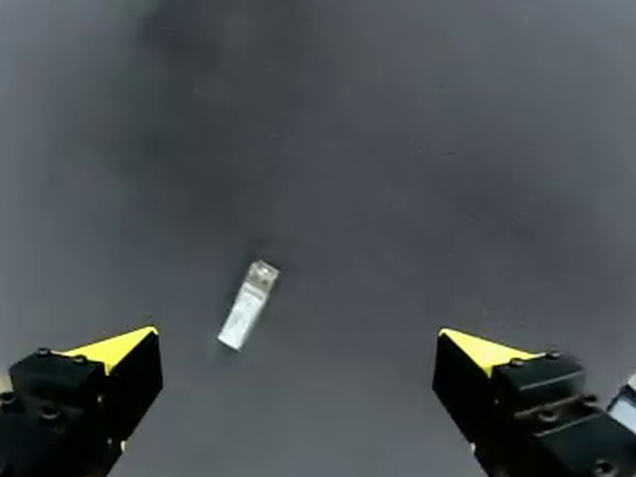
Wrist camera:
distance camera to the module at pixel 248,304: 8.3 in
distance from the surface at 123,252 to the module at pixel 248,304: 3.7 in
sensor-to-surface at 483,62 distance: 6.8 in
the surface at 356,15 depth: 7.1 in
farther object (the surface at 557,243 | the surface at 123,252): the surface at 123,252
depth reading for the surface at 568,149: 6.7 in
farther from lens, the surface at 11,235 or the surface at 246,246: the surface at 11,235
